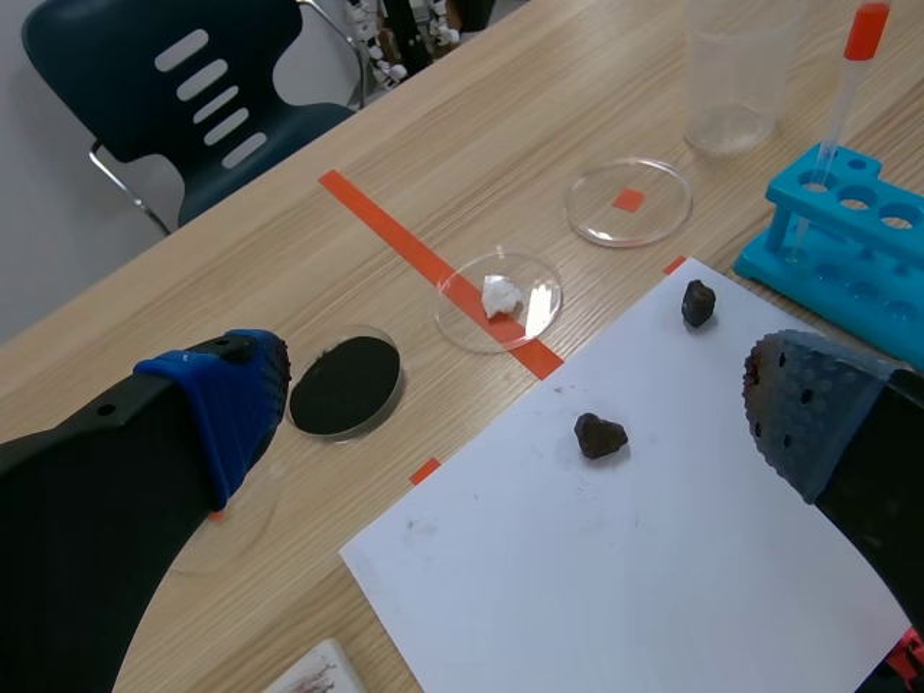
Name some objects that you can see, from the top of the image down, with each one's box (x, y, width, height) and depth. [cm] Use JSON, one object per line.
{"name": "dark blue chair", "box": [23, 0, 342, 234], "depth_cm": 108.0}
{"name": "clear plastic cup", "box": [686, 0, 120, 154], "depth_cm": 37.5}
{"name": "blue test tube rack", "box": [735, 146, 189, 222], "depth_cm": 34.3}
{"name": "petri dish", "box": [566, 157, 126, 90], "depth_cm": 43.7}
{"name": "petri dish", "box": [436, 245, 127, 109], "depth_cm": 41.4}
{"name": "white paper sheet", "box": [341, 261, 567, 432], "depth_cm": 30.1}
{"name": "white chunk", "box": [482, 274, 39, 45], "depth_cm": 39.6}
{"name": "dark brown rock", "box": [681, 280, 35, 48], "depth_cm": 34.8}
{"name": "black powder", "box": [290, 336, 110, 99], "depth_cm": 39.8}
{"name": "dark brown rock", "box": [575, 413, 53, 46], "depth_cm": 31.5}
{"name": "petri dish", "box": [170, 456, 112, 119], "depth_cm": 35.4}

